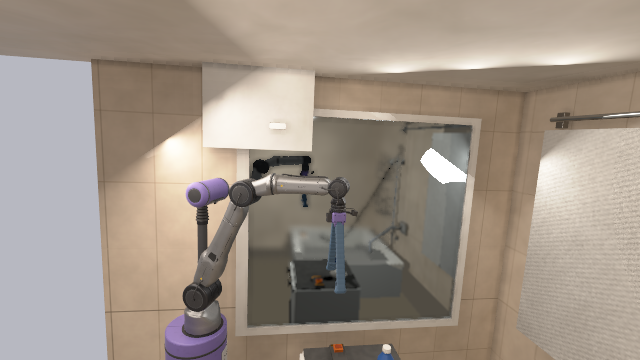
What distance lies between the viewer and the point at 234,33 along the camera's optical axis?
1.238 meters

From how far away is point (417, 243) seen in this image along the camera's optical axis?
2.216 metres

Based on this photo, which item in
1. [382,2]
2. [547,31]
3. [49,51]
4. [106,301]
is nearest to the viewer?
[382,2]

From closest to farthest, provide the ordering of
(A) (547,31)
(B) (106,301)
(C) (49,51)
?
(A) (547,31), (C) (49,51), (B) (106,301)

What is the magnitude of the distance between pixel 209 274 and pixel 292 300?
910 millimetres

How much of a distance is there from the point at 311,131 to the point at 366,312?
1411 millimetres

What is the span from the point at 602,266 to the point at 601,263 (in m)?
0.015

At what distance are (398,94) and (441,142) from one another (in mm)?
463

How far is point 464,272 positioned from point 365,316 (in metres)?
0.869

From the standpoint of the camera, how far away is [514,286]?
228.1 cm

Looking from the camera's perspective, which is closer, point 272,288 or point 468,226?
point 272,288

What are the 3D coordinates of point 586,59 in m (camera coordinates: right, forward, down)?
(1.230, 1.371, -0.556)

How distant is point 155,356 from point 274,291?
3.158 feet

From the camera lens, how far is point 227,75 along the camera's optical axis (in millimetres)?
1772

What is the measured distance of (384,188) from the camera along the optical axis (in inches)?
83.43

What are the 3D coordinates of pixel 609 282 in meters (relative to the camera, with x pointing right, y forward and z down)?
(1.447, 1.484, 0.512)

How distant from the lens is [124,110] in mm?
1861

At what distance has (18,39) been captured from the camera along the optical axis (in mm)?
1466

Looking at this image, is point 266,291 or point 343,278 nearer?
point 343,278

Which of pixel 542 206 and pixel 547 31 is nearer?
pixel 547 31

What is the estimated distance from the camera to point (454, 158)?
2.162m

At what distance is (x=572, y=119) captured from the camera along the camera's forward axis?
1.751 metres

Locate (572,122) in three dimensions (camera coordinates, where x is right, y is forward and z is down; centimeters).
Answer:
(158.6, 186.5, -36.1)
